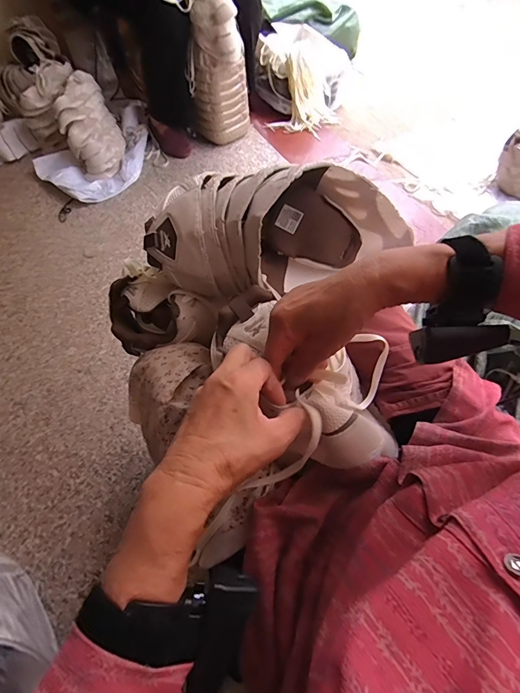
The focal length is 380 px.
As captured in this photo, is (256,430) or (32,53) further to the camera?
(32,53)

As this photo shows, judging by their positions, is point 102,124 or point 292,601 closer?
point 292,601

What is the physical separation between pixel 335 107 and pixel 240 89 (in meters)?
0.44

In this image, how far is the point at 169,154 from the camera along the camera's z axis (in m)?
1.40

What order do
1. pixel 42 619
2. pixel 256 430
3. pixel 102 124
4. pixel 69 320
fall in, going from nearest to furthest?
pixel 256 430
pixel 42 619
pixel 69 320
pixel 102 124

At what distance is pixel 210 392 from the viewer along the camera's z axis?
0.921 feet

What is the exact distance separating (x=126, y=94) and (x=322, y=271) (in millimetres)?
1631

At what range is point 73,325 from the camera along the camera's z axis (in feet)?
3.40

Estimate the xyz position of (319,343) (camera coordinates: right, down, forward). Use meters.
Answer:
(0.048, -0.003, 0.305)

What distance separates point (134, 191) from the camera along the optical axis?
131.3cm

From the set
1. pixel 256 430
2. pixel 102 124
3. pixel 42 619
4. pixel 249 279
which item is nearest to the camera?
pixel 256 430

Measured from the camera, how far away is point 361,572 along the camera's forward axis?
0.891 feet

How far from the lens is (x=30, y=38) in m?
1.44

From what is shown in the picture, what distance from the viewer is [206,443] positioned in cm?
25.5

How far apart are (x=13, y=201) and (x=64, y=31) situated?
790 mm

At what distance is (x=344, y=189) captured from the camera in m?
0.43

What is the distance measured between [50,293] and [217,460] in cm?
105.8

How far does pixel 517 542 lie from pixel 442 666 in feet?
0.25

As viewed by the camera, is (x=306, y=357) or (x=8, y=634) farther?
(x=8, y=634)

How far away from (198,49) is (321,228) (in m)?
1.08

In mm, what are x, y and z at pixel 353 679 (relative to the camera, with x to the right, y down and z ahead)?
(46, 163, 183)

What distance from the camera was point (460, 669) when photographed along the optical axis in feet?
0.59

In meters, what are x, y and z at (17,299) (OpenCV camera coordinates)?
(-0.702, -0.135, 1.098)
